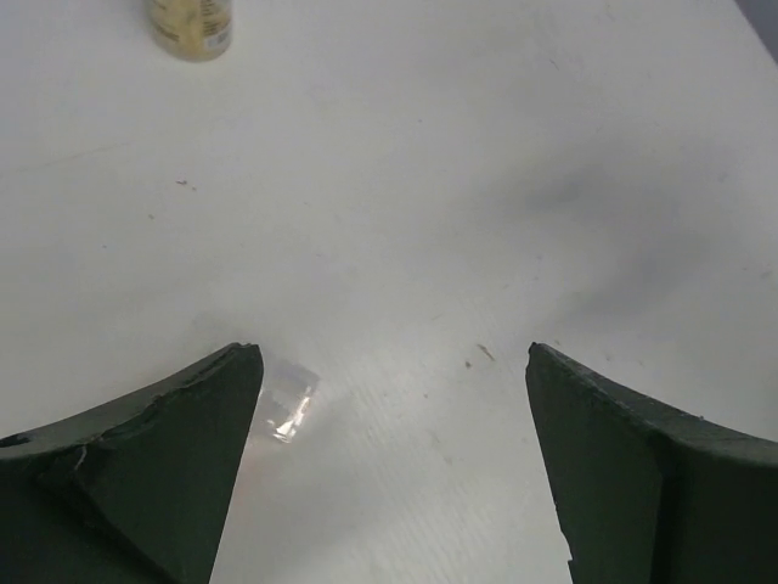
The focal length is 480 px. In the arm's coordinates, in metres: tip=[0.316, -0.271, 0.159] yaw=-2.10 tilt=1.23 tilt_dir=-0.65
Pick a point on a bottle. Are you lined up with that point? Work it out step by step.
Bottle: at (192, 29)
Where the gripper would land if it went straight down: (315, 402)
Gap right in the image ≈ -0.094 m
Gap up in the image ≈ 0.213 m
Image right, in the arm's axes = (cos(yaw), sin(yaw)) = (cos(-2.10), sin(-2.10)) = (-0.505, -0.863)
Image up, in the arm's axes = (-sin(yaw), cos(yaw)) = (0.863, -0.505)
Move = gap right · image right + gap up · image up = -0.094 · (-0.505, -0.863) + 0.213 · (0.863, -0.505) = (0.231, -0.026) m
Target = tip + move = (0.316, -0.271) + (0.231, -0.026) = (0.547, -0.297) m
Distance to move = √(0.231² + (-0.026)²) = 0.232 m
Lined up (within 0.02 m)? 0.232 ≥ 0.02, so no
